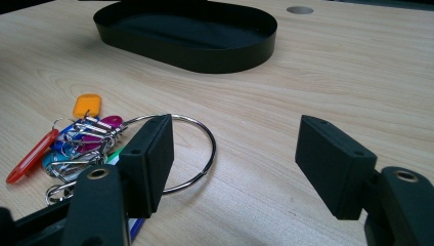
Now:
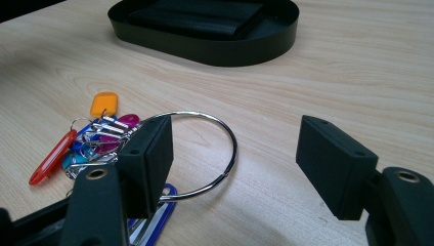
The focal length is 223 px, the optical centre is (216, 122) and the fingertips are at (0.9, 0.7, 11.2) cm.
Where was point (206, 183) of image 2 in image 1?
[185, 180]
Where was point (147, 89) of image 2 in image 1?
[131, 92]
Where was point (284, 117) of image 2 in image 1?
[260, 121]
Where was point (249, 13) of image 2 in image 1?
[231, 24]
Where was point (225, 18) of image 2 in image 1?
[209, 28]
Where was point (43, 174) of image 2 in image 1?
[21, 173]
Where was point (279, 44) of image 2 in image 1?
[260, 54]
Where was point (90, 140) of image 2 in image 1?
[72, 140]
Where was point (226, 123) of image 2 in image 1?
[207, 126]
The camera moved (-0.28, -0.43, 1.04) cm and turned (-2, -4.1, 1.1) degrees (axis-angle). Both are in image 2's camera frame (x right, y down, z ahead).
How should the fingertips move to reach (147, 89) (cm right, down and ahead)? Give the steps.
Same point in image 1: (131, 92)
Lens distortion: small
Without the rotation = (131, 92) rotated by (2, 4.1, -1.1) degrees = (148, 86)
Parallax in y = 86 − 89 = -3 px, too small to triangulate
Estimated depth ≈ 23.2 cm
Right of the camera = (x − centre x) × depth / focal length = (147 − 216) × 23.2 / 223 = -7.2 cm
Down from the camera = (y − centre y) × depth / focal length = (89 − 122) × 23.2 / 223 = -3.4 cm
From the fingertips = (right, down, depth) − fingertips = (-7.2, -3.4, 23.2) − (0.9, 0.7, 11.2) = (-8.1, -4.1, 12.0) cm
Is that point where the fingertips would close? no
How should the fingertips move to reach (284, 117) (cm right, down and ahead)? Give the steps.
Same point in image 1: (260, 121)
Lens distortion: small
Without the rotation = (260, 121) rotated by (2, 4.1, -1.1) degrees = (277, 112)
Parallax in x = 277 − 284 = -7 px, too small to triangulate
Estimated depth ≈ 18.4 cm
Right of the camera = (x − centre x) × depth / focal length = (284 − 216) × 18.4 / 223 = 5.6 cm
Down from the camera = (y − centre y) × depth / focal length = (117 − 122) × 18.4 / 223 = -0.4 cm
From the fingertips = (right, down, depth) − fingertips = (5.6, -0.4, 18.4) − (0.9, 0.7, 11.2) = (4.7, -1.1, 7.2) cm
Is that point where the fingertips would close? no
